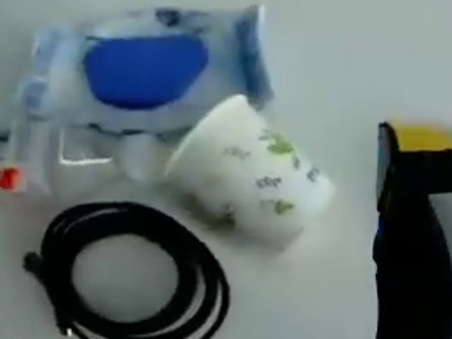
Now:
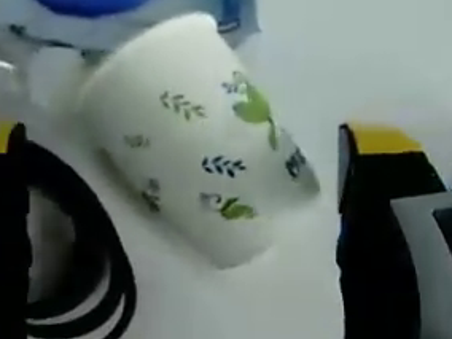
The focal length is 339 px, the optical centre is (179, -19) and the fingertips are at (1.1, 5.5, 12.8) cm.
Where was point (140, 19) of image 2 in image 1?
[188, 104]
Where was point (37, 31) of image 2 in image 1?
[111, 125]
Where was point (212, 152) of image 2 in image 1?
[261, 175]
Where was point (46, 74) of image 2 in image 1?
[136, 156]
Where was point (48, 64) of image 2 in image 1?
[134, 149]
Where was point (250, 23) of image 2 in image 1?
[267, 92]
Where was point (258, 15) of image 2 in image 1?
[272, 85]
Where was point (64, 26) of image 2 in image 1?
[130, 118]
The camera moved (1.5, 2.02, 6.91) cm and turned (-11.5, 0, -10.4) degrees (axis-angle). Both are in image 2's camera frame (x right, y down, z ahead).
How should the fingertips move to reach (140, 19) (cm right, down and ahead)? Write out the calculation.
Same point in image 1: (188, 104)
Lens distortion: small
Without the rotation = (188, 104) rotated by (11.5, 0, 10.4) degrees = (172, 31)
Disparity in x = 172 - 140 = 32 px
Pixels from centre = 172 - 179 = -7 px
Depth = (focal length · move right - pixels from centre · move ahead) / disparity = (339 · 1.5 - (-7) · 6.91) / 32 = (508.5 - (-48.37)) / 32 = 556.87 / 32 = 17.4 cm
Right of the camera = (x - centre x) · depth / focal length = (140 - 179) · 17.4 / 339 = -2.0 cm
Down from the camera = (y - centre y) · depth / focal length = (19 - (-19)) · 17.4 / 339 = 2.0 cm
From the fingertips = (right, down, depth) - fingertips = (-2.0, 2.0, 17.4) - (1.1, 5.5, 12.8) = (-3.1, -3.5, 4.6) cm
Between the fingers? no
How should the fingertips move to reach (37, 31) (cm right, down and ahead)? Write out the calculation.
Same point in image 1: (111, 125)
Lens distortion: noticeable, but triangulation still works here
Without the rotation = (111, 125) rotated by (11.5, 0, 10.4) degrees = (97, 37)
Disparity in x = 97 - 37 = 60 px
Pixels from centre = 97 - 179 = -82 px
Depth = (focal length · move right - pixels from centre · move ahead) / disparity = (339 · 1.5 - (-82) · 6.91) / 60 = (508.5 - (-566.62)) / 60 = 1075.12 / 60 = 17.9 cm
Right of the camera ≈ -8.1 cm
Down from the camera ≈ 2.8 cm
From the fingertips = (right, down, depth) - fingertips = (-8.1, 2.8, 17.9) - (1.1, 5.5, 12.8) = (-9.2, -2.7, 5.1) cm
Between the fingers? no
